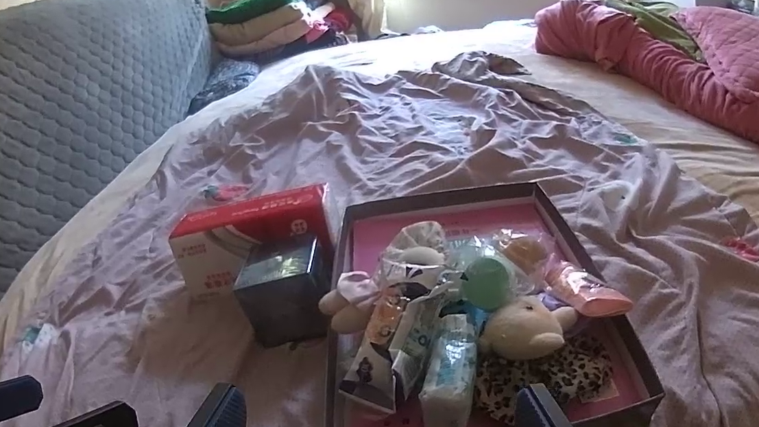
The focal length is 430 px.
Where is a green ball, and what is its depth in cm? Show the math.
Location: (485, 280)
Edge pixels: (469, 303), (505, 267)
Size in the image = √((505 - 469)² + (303 - 267)²) = 51 px
Physical size ≈ 3.7 cm
Distance = focal length · physical size / size in the image = 430 · 3.7 / 51 = 31.2 cm
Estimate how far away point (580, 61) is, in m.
1.038
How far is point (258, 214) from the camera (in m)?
0.409
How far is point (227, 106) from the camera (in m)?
1.189
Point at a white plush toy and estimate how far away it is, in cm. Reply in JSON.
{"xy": [523, 325], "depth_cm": 26.0}
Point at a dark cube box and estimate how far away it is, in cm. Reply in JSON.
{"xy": [283, 297], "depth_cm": 35.6}
